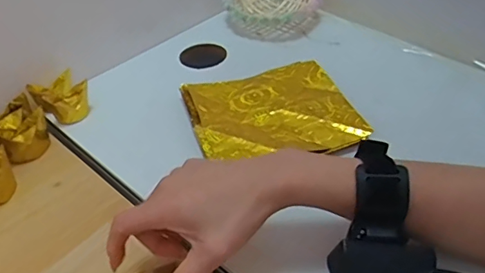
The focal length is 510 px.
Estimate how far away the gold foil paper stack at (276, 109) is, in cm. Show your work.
Opposite edges: (196, 139), (355, 108)
Physical span ≈ 16.7 cm
Apparent span = √((355 − 196)² + (139 − 108)²) = 162 px
Depth = focal length × physical span / apparent span = 510 × 16.7 / 162 = 52.6 cm
